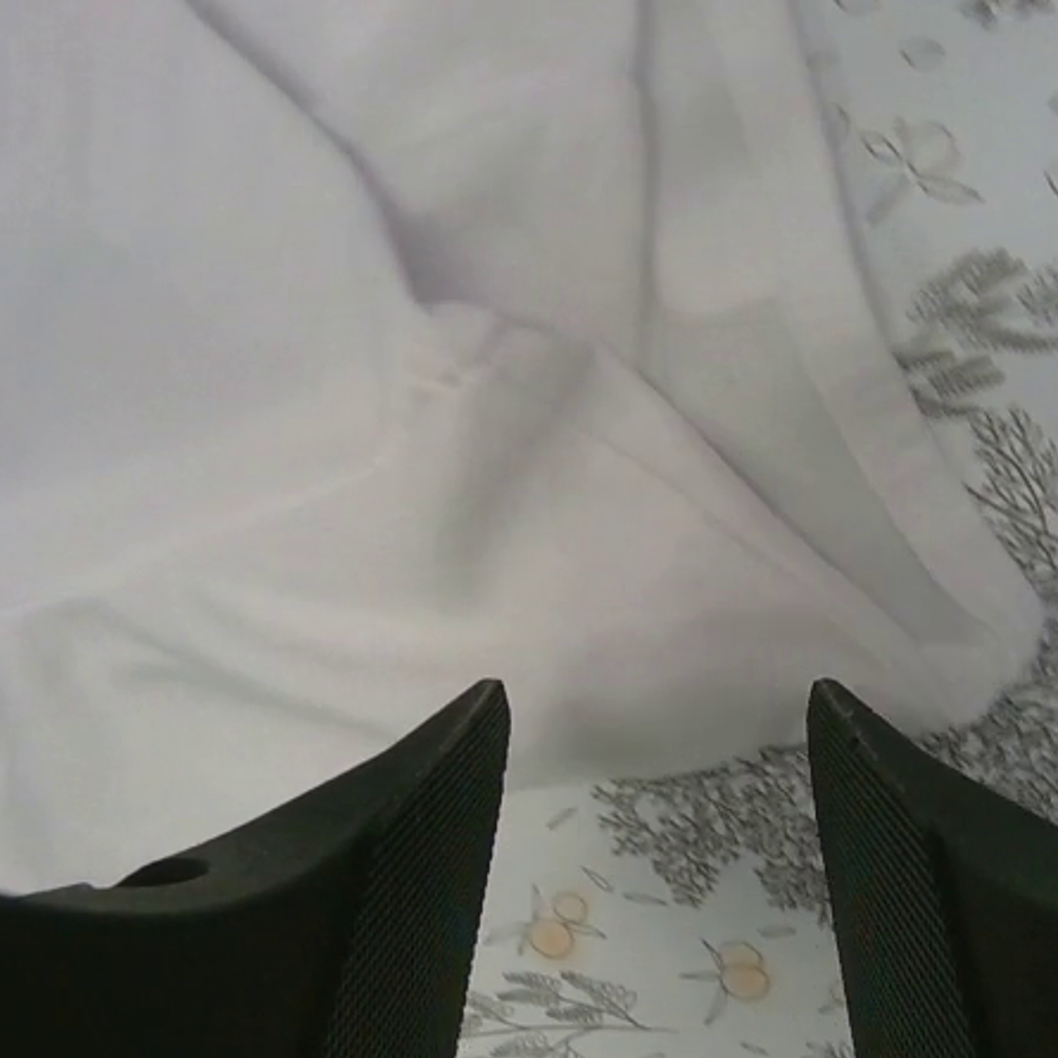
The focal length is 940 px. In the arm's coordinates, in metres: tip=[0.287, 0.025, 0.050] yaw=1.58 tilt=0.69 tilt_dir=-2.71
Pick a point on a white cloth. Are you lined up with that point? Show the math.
White cloth: pixel (286, 386)
Spot straight below the gripper: (729, 620)
Gap right in the image ≈ -0.098 m
Gap up in the image ≈ 0.046 m
Image right, in the arm's axes = (cos(yaw), sin(yaw)) = (cos(1.58), sin(1.58)) = (-0.009, 1.000)
Image up, in the arm's axes = (-sin(yaw), cos(yaw)) = (-1.000, -0.009)
Move = gap right × image right + gap up × image up = -0.098 × (-0.009, 1.000) + 0.046 × (-1.000, -0.009) = (-0.045, -0.098) m
Target = tip + move = (0.287, 0.025) + (-0.045, -0.098) = (0.242, -0.073) m
Length of the move = √((-0.045)² + (-0.098)²) = 0.108 m
Lined up (within 0.02 m)? 0.108 ≥ 0.02, so no
